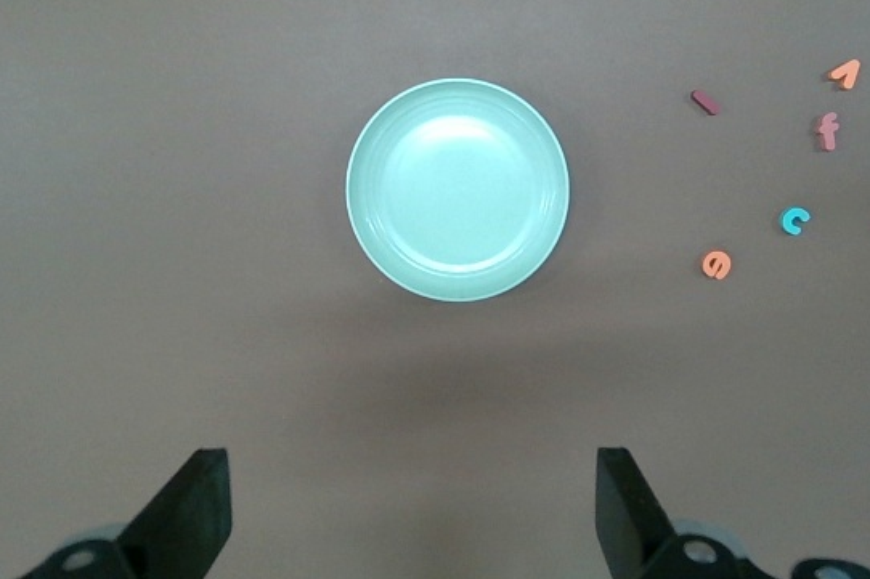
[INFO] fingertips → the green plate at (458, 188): 16.3 in
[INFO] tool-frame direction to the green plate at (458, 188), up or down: up
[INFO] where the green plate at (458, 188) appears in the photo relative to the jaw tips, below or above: above
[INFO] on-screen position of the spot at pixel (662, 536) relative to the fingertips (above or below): below
